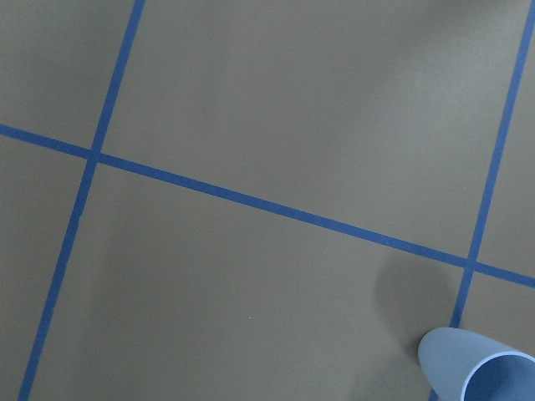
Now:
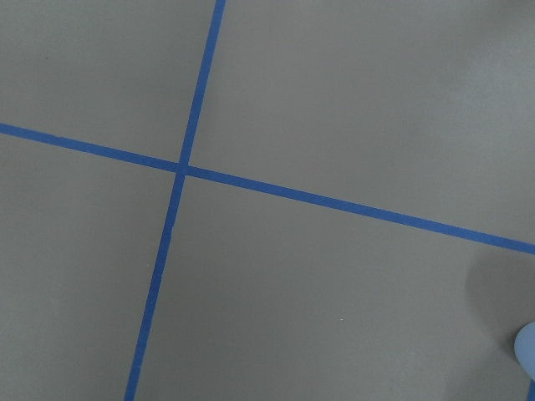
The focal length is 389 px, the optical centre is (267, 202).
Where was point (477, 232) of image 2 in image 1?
[388, 237]
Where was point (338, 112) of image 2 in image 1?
[259, 108]
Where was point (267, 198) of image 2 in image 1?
[181, 191]
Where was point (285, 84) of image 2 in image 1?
[206, 76]
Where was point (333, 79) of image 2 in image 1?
[255, 75]
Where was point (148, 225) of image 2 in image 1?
[54, 212]
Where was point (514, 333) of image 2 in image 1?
[419, 338]
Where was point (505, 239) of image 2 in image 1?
[415, 245]
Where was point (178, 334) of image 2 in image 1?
[80, 326]
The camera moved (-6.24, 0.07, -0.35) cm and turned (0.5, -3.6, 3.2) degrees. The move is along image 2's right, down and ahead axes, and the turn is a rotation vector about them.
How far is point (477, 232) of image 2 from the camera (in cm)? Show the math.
Same point in image 1: (388, 237)
Lens distortion: small
With the camera's turn undone = (388, 237) rotated by (-0.5, 3.6, -3.2) degrees = (417, 234)
Shift in x = 417 - 477 = -60 px
Pixels from centre = 417 - 267 = 150 px
Depth = (focal length * move right - pixels from centre * move ahead) / shift = (389 * (-6.24) - 150 * (-0.35)) / (-60) = (-2427.36 - (-52.5)) / (-60) = -2374.86 / (-60) = 39.6 cm
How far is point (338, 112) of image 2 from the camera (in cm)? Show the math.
Same point in image 1: (259, 108)
Lens distortion: small
With the camera's turn undone = (259, 108) rotated by (-0.5, 3.6, -3.2) degrees = (278, 111)
Shift in x = 278 - 338 = -60 px
Pixels from centre = 278 - 267 = 11 px
Depth = (focal length * move right - pixels from centre * move ahead) / shift = (389 * (-6.24) - 11 * (-0.35)) / (-60) = (-2427.36 - (-3.85)) / (-60) = -2423.51 / (-60) = 40.4 cm
